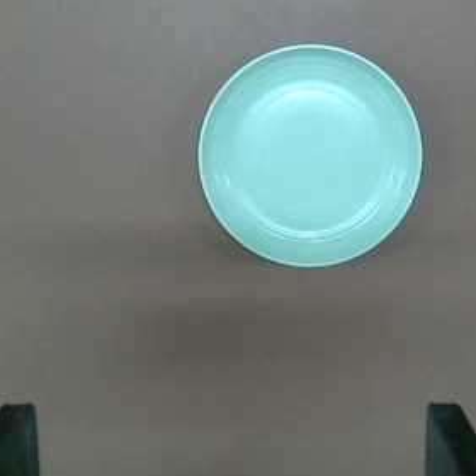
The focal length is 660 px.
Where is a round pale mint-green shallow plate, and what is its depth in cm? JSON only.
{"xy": [310, 143], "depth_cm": 60.1}
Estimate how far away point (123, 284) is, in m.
0.618
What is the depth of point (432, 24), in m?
0.594
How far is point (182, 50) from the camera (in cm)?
59.2
